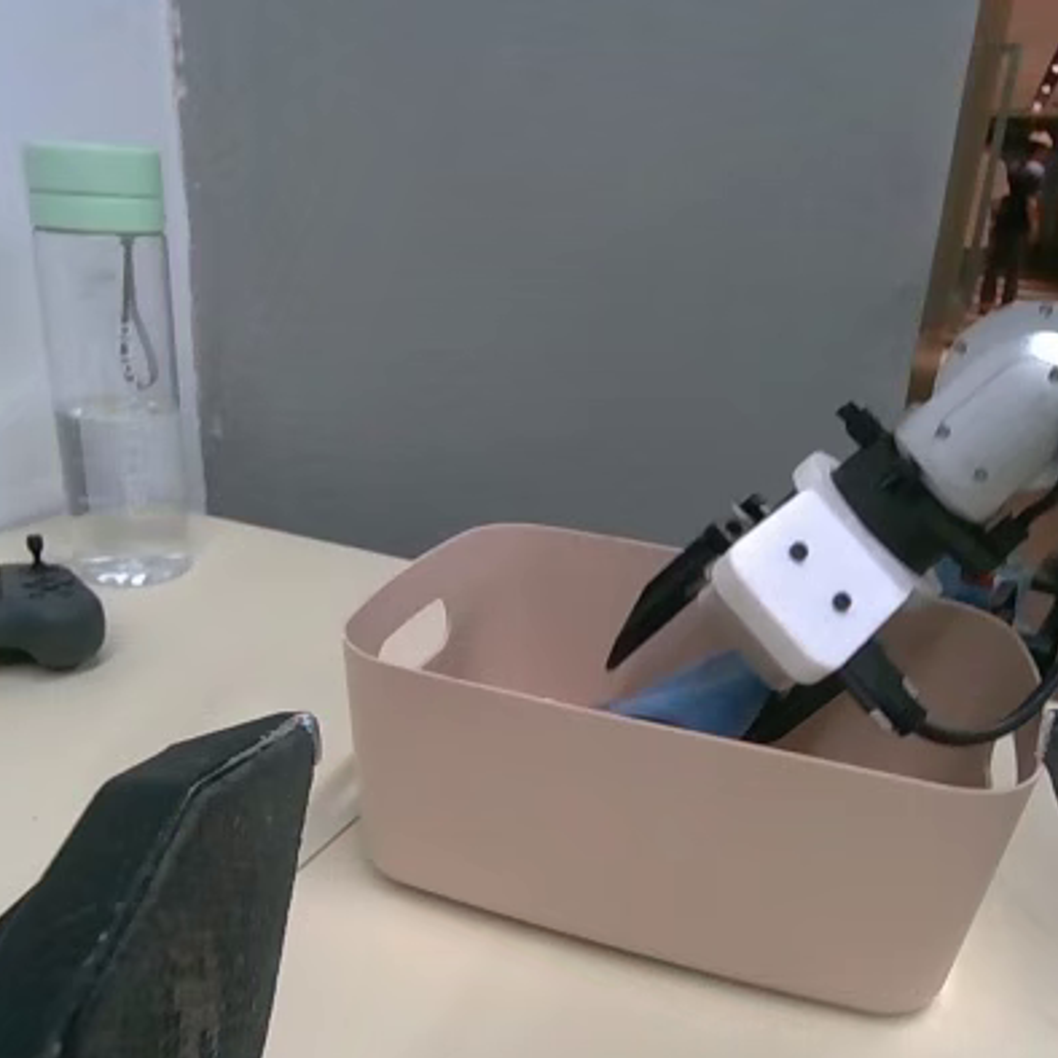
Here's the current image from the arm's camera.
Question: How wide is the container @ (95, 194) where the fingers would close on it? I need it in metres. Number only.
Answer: 0.066

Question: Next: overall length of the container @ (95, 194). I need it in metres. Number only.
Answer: 0.238

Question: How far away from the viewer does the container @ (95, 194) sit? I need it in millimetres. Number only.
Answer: 553

